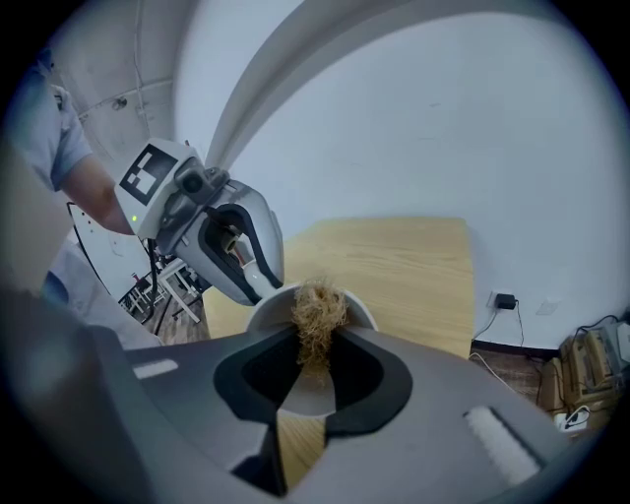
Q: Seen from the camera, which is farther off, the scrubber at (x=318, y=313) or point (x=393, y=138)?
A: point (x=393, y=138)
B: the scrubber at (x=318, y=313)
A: A
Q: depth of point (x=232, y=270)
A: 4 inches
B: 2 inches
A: A
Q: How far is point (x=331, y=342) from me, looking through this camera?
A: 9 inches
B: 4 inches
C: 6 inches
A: B
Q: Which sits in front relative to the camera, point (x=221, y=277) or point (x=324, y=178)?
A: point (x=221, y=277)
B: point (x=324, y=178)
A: A
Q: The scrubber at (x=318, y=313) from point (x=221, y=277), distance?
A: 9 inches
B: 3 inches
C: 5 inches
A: B
